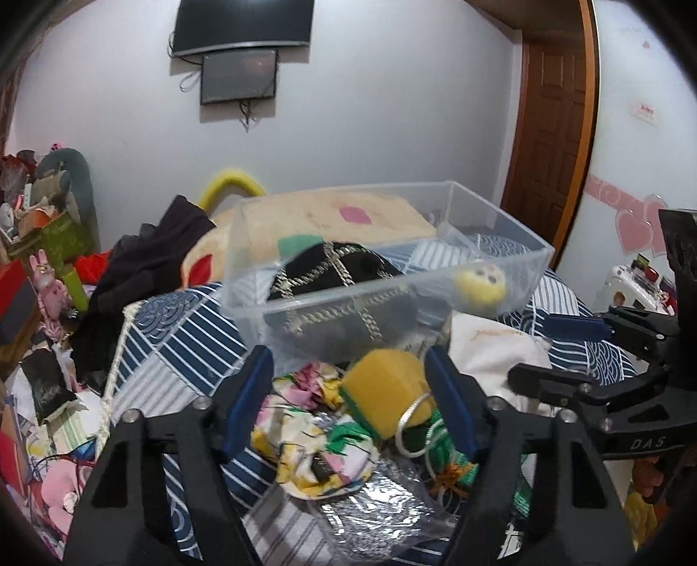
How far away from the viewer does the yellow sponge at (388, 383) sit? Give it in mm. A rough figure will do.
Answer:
112 mm.
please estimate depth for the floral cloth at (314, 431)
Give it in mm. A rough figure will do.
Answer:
115 mm.
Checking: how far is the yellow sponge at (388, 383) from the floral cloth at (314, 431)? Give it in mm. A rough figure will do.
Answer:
44 mm.
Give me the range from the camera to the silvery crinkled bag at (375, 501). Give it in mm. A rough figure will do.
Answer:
96 mm.
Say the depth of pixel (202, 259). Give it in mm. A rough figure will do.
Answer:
515 mm.
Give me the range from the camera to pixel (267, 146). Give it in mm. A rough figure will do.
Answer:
1276 mm.
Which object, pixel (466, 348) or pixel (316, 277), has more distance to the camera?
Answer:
Pixel (316, 277).
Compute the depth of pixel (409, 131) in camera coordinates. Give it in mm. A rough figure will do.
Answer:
1499 mm.
